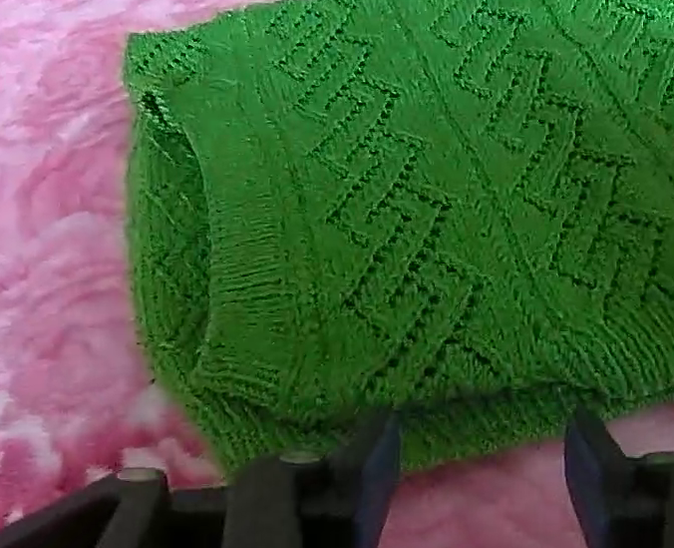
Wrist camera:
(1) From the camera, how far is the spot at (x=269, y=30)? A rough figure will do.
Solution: 36 cm
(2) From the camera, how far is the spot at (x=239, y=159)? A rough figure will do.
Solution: 30 cm
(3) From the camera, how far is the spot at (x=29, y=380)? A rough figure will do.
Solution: 27 cm
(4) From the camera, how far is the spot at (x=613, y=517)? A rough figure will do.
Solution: 9 cm
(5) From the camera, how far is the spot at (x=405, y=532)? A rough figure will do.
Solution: 21 cm
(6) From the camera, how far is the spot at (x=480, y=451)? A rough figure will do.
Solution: 22 cm
